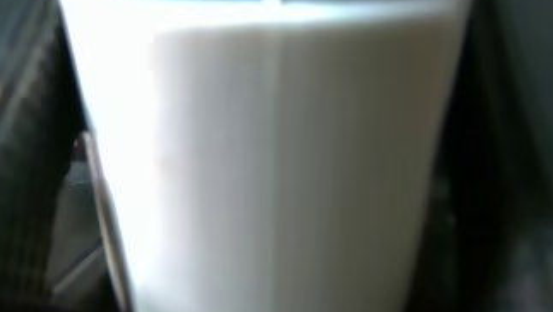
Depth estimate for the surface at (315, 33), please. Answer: The camera is 0.042m from the surface at (315, 33).
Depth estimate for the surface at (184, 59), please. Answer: The camera is 0.043m from the surface at (184, 59).
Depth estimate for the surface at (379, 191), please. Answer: The camera is 0.050m from the surface at (379, 191).
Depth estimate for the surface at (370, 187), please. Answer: The camera is 0.050m from the surface at (370, 187).
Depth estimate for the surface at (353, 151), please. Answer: The camera is 0.048m from the surface at (353, 151).
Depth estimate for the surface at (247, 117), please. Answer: The camera is 0.045m from the surface at (247, 117).
